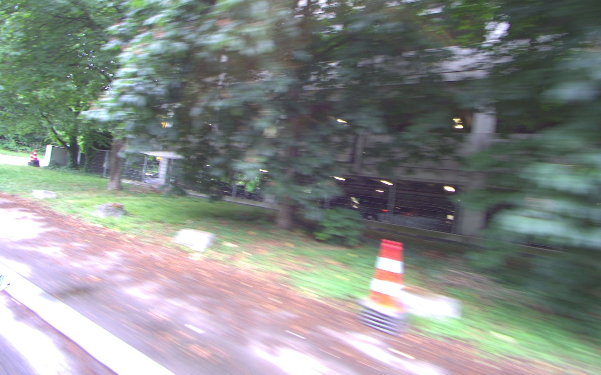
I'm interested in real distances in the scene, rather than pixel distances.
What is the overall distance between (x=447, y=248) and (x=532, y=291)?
3.72 m

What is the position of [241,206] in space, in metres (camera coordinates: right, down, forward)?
(-2.37, 0.41, 12.11)

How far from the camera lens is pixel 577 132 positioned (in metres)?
3.43

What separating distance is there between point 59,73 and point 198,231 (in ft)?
24.5

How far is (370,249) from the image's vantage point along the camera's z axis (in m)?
7.03

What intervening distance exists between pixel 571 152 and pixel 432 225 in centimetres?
750

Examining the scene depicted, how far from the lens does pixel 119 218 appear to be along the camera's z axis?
24.4 feet

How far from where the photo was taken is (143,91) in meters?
4.99

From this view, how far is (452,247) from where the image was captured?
896 centimetres

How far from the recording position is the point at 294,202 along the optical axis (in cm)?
658

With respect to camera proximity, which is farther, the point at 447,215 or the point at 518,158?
the point at 447,215

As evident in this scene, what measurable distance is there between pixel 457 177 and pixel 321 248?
6.04 meters

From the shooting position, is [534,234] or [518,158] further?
[518,158]

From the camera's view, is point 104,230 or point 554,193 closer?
point 554,193

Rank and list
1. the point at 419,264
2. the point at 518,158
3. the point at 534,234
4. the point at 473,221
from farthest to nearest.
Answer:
the point at 473,221 → the point at 419,264 → the point at 518,158 → the point at 534,234

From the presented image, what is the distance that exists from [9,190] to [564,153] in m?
14.3

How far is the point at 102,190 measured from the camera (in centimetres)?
1253

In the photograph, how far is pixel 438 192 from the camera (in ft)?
55.6

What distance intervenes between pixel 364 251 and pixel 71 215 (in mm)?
7110

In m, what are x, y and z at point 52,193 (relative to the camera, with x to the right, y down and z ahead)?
(-7.82, -0.06, 9.66)

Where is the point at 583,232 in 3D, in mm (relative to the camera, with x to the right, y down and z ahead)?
(2787, 343, 3055)

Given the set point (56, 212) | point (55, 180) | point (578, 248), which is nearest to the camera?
point (578, 248)

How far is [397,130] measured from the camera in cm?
640
